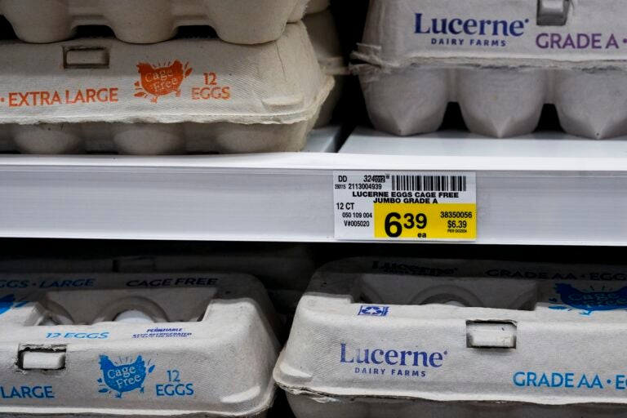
How long do you think the price tag label is? No need to be exact. Spell it out.
seven centimetres
